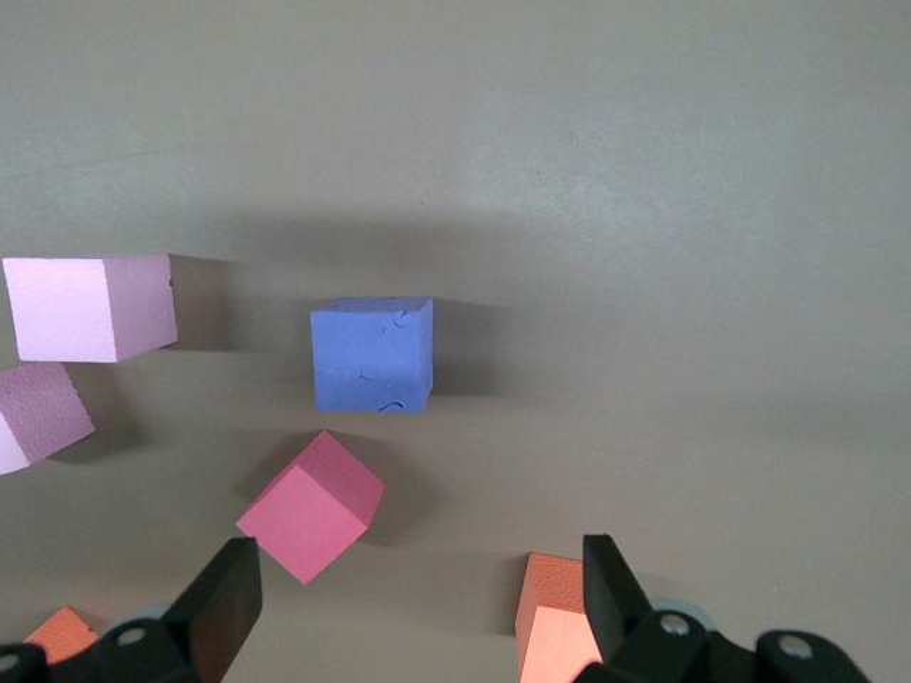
Question: How much do the fingers need to go left or right to get in line with the purple block at <43, 411>? Tell me briefly.
Answer: Close to 25.9 centimetres left.

Question: Is the TCP nearer the purple-blue block at <372, 342> or the pink block at <318, 505>? Tell me briefly.
Answer: That would be the purple-blue block.

Question: In the end effector's frame, what is the left/right and up/down move toward the orange block at <558, 648>? Tell me briefly.
Answer: Adjust 7.6 centimetres right and 15.2 centimetres down.

Question: How much further along its pointing direction must the tool tip go to reach the level of the orange block at <558, 648>? Tell me briefly.
Answer: Approx. 16.4 centimetres.

